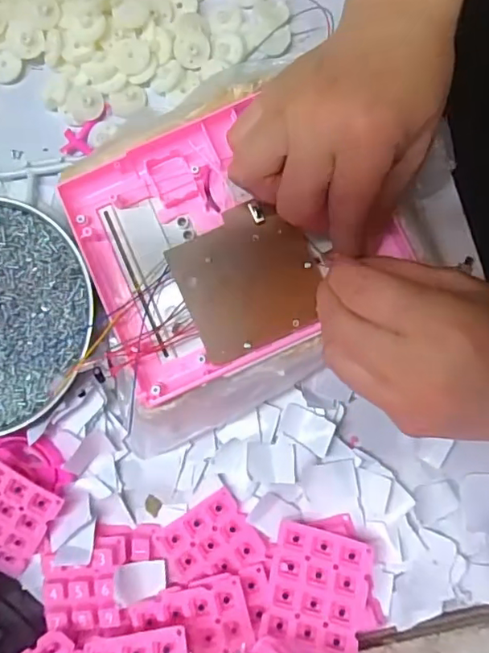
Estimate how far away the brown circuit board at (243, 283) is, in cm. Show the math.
Edges: (186, 308), (313, 251)
Real size ≈ 7.5 cm
Size in the image = sqrt((313 - 186)^2 + (308 - 251)^2) = 139 px
Focal length ≈ 540 px
Distance from the camera = focal length * real size / size in the image = 540 * 7.5 / 139 = 29.1 cm
